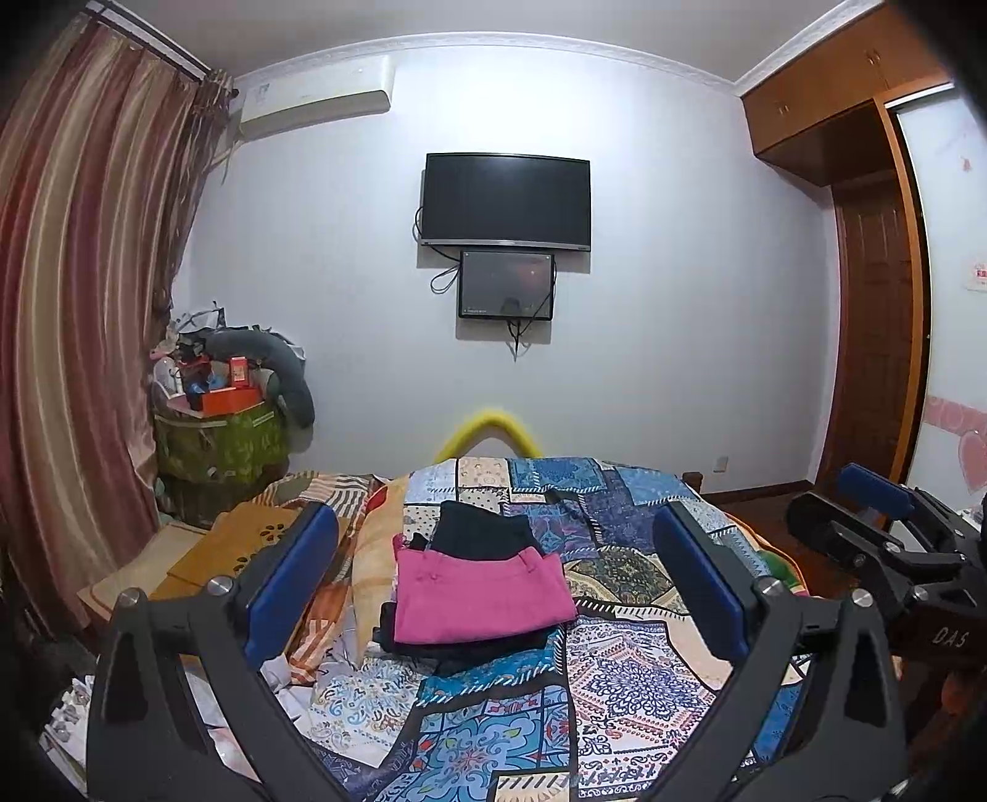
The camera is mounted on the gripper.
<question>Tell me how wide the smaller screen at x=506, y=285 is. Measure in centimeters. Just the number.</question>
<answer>40.3</answer>
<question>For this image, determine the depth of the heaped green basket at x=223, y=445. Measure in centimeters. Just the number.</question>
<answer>123.0</answer>
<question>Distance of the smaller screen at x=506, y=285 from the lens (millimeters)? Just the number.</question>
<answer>1534</answer>
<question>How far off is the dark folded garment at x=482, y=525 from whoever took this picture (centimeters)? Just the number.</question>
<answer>67.7</answer>
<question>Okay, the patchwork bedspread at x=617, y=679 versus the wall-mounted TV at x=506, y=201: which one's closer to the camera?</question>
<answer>patchwork bedspread</answer>
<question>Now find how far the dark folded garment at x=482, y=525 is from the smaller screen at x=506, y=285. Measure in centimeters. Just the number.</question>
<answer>111.0</answer>
